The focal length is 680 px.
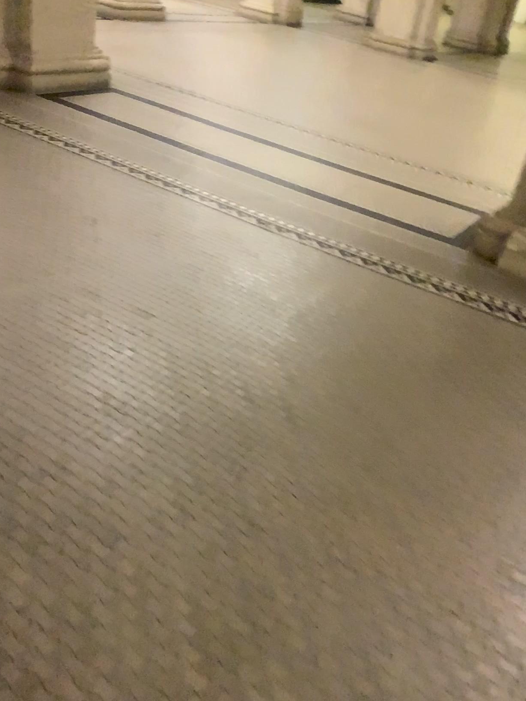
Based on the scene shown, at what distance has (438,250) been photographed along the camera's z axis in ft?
11.6

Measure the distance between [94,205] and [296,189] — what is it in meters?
1.27

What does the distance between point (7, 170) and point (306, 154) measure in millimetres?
2046

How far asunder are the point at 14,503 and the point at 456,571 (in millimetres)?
1065

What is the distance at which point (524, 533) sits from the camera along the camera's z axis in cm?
181

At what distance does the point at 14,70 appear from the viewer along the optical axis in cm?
495

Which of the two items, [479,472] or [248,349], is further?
[248,349]

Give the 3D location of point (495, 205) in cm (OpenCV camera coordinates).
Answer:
(151, -94, 444)

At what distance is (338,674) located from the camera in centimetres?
135

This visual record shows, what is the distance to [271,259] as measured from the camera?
3068 mm

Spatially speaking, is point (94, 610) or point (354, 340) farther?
point (354, 340)

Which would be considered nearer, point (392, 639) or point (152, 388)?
point (392, 639)

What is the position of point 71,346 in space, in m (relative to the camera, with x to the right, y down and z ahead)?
(-0.61, -0.01, 2.19)

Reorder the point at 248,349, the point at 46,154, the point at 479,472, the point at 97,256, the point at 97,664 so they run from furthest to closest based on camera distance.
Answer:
the point at 46,154
the point at 97,256
the point at 248,349
the point at 479,472
the point at 97,664

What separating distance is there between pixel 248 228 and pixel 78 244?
874 mm

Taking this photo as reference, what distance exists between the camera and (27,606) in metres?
1.36

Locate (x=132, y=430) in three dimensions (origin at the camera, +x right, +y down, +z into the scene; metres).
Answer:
(-0.36, 0.22, 1.90)

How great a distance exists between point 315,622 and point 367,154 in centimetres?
409

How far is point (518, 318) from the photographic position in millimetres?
3002

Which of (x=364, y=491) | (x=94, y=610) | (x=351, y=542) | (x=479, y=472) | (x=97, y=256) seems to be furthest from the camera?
(x=97, y=256)

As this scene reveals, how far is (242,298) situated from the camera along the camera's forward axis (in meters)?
2.69

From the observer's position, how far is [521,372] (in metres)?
2.58

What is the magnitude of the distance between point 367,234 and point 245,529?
7.41 feet
